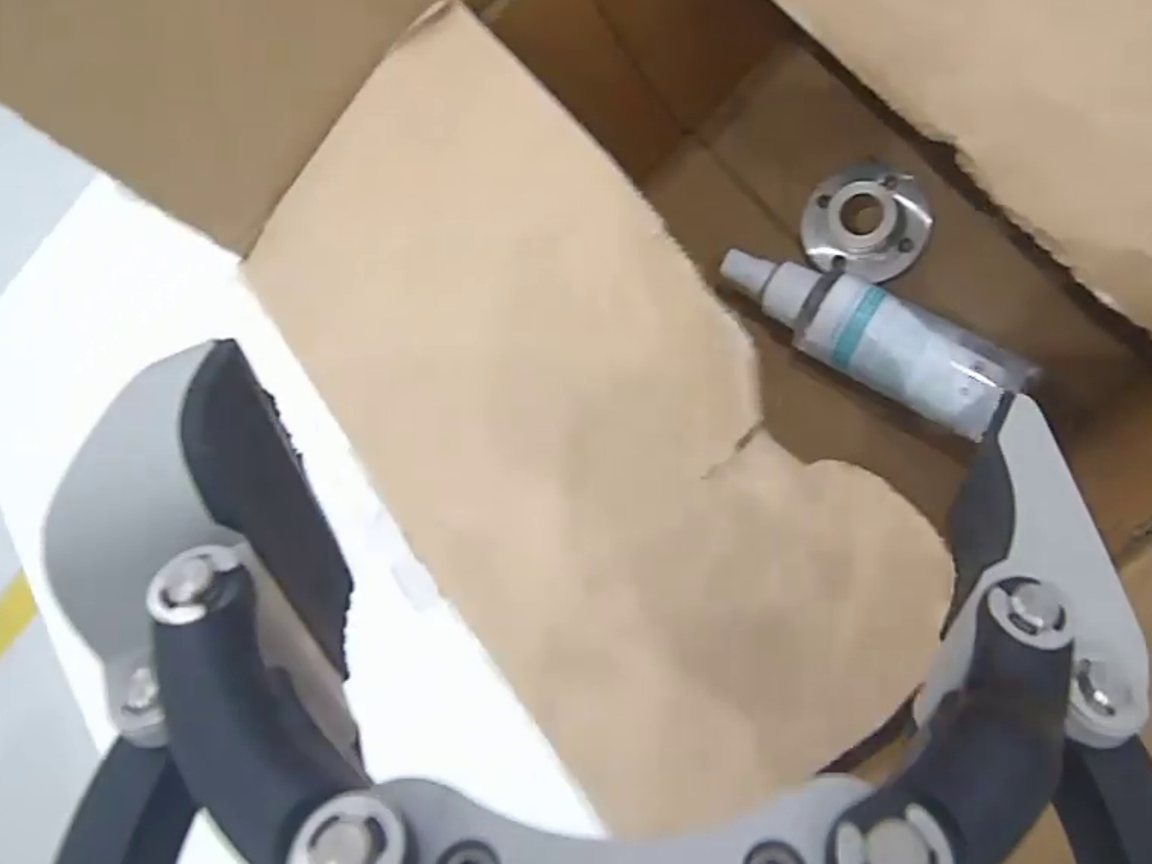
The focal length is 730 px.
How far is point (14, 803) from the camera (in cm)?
132.8
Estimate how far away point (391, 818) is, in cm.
5.8
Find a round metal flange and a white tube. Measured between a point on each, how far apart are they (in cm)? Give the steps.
Round metal flange: at (865, 219), depth ≈ 32.6 cm
White tube: at (884, 336), depth ≈ 29.2 cm
Gap across the image ≈ 5.4 cm
Depth gap = 32.6 - 29.2 = 3.4 cm
Distance = √(gap across the image² + depth gap²) = √(5.4² + 3.4²) = 6.4 cm
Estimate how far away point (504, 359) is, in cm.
20.6
